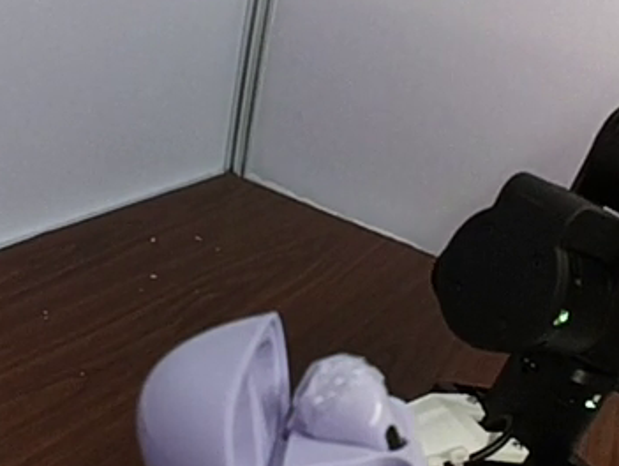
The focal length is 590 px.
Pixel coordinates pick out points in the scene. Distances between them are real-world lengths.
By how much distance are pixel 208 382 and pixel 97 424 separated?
0.42m

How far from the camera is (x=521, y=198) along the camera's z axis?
0.22 meters

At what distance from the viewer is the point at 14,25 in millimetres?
579

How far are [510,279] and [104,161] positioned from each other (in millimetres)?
673

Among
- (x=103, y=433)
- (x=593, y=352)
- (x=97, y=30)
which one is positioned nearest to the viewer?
(x=593, y=352)

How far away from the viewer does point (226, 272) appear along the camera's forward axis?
2.264 ft

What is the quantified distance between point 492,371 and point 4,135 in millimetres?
603

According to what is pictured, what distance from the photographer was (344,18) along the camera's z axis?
33.85 inches

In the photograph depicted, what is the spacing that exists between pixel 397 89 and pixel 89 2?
1.475ft

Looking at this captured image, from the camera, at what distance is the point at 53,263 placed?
63.2 cm

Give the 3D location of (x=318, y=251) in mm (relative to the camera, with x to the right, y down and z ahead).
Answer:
(12, 24, 773)

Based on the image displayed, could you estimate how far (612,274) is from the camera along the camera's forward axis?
22.8 centimetres

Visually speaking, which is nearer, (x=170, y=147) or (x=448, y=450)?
(x=448, y=450)

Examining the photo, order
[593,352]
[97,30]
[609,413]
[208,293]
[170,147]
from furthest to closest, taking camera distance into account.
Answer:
[170,147] > [97,30] > [208,293] > [609,413] > [593,352]

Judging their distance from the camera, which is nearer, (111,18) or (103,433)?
(103,433)

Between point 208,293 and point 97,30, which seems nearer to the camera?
point 208,293

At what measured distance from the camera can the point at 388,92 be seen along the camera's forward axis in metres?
0.85

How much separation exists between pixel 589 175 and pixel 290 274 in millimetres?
471

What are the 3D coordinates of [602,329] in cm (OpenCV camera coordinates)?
(12.3, 4.2, 22.7)

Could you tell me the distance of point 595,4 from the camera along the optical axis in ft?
2.17

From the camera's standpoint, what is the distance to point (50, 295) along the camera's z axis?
577mm

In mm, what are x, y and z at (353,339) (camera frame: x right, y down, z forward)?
(45, 111, 608)

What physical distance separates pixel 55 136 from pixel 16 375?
0.34 meters
